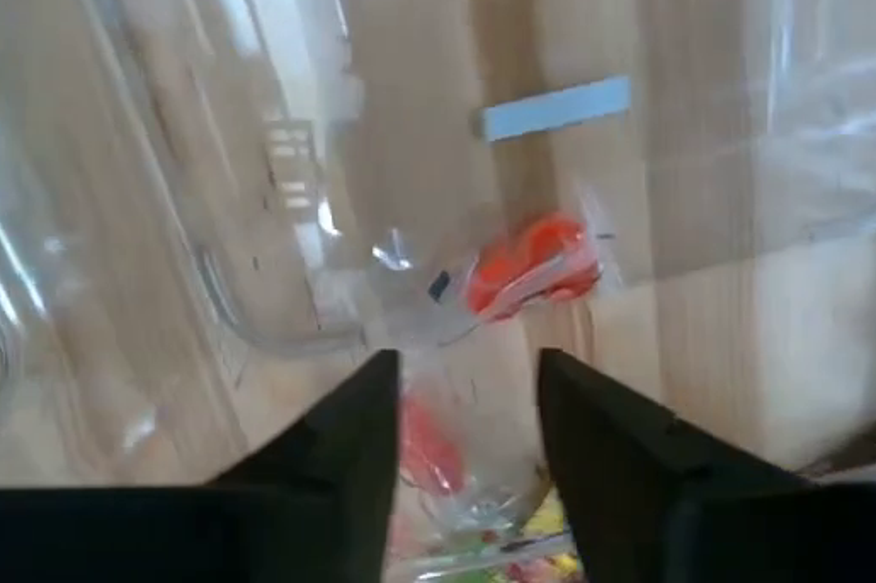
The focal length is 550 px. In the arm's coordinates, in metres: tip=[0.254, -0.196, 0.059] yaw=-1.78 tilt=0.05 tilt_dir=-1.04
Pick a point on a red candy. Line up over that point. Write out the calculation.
Red candy: at (536, 259)
Spot straight below the gripper: (449, 265)
Error right in the image ~ 0.028 m
Error up in the image ~ 0.002 m
Image right, in the arm's axes = (cos(yaw), sin(yaw)) = (cos(-1.78), sin(-1.78)) = (-0.208, -0.978)
Image up, in the arm's axes = (-sin(yaw), cos(yaw)) = (0.978, -0.208)
Move = error right * image right + error up * image up = 0.028 * (-0.208, -0.978) + 0.002 * (0.978, -0.208) = (-0.004, -0.028) m
Goal = tip + move = (0.254, -0.196) + (-0.004, -0.028) = (0.250, -0.224) m
Length of the move = sqrt((-0.004)**2 + (-0.028)**2) = 0.028 m
Lined up to begin with (within 0.02 m)? 0.028 >= 0.02, so no
